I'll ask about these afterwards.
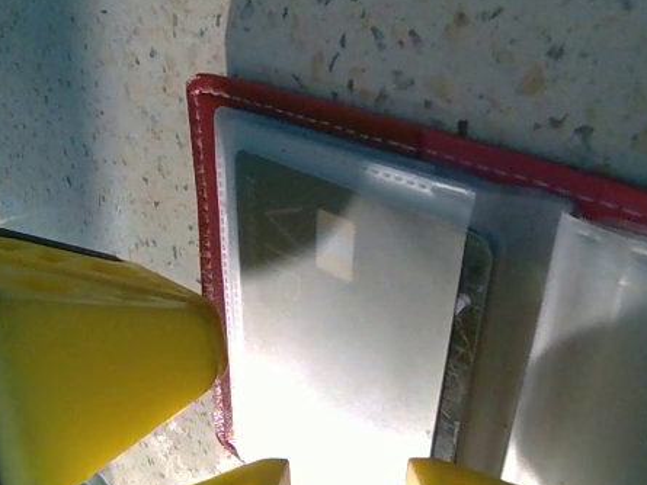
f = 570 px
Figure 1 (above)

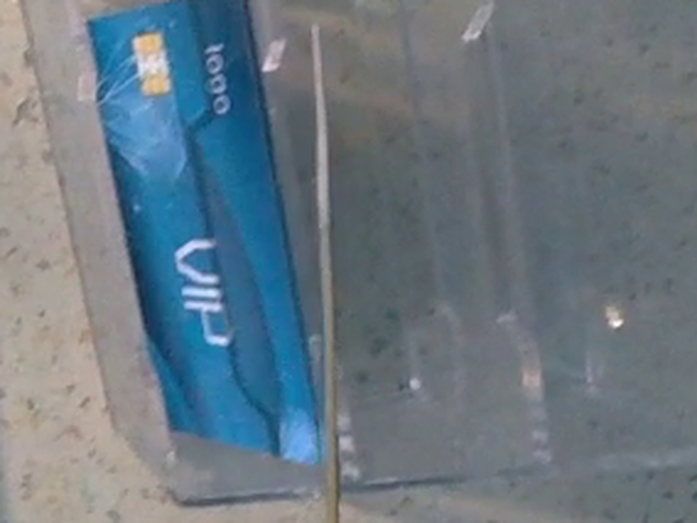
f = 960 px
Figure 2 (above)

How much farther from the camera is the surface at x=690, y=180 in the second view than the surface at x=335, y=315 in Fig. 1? 116mm
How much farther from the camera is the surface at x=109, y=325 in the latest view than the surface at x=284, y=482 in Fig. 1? 130mm
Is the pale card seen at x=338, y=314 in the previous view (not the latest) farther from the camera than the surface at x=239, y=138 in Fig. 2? No
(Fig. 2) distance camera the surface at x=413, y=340 218mm
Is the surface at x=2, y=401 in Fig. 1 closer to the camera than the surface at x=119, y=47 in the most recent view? Yes
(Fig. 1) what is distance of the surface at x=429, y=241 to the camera 80mm
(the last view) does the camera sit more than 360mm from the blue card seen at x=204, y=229 No
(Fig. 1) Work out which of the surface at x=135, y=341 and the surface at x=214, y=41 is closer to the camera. The surface at x=135, y=341
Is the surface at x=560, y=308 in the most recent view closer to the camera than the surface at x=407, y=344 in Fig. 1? No
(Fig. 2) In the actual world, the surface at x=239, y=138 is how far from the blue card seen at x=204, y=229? 19mm
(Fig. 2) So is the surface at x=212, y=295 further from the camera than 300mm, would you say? No
